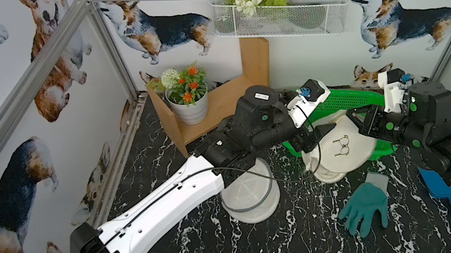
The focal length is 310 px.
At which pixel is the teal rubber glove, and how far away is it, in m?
(370, 197), 0.952 m
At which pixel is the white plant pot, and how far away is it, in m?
(195, 113), 0.991 m
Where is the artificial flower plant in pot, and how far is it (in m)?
(186, 90), 0.942 m
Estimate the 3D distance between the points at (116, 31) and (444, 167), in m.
1.04
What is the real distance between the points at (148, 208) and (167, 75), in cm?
59.1
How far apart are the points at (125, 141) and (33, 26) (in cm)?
48.8
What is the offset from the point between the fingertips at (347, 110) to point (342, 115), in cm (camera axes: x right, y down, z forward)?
-0.8, 1.1, 1.3
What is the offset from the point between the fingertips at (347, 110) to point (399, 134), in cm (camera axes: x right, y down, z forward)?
7.0, 4.8, -11.9
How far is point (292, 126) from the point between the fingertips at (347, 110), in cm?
18.3
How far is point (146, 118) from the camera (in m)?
1.16
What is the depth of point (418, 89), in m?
0.54
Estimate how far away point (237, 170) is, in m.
0.51
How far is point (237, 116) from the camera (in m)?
0.52
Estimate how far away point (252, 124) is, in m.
0.52
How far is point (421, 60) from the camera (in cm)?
117.7
